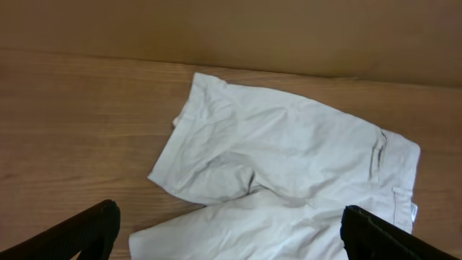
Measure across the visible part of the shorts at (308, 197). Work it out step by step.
Actual span ≈ 55.9 cm
Opposite edges: (155, 164), (414, 221)
Span in the image = √((414 − 155)² + (221 − 164)²) = 265 px
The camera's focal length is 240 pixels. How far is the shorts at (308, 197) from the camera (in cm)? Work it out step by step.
Distance = focal length × actual span ÷ span in the image = 240 × 55.9 ÷ 265 = 50.6 cm
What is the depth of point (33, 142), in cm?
43.4
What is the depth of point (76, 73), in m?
0.484
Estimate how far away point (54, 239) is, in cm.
6.2
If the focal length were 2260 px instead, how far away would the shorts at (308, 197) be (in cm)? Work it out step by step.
Distance = focal length × actual span ÷ span in the image = 2260 × 55.9 ÷ 265 = 476.7 cm
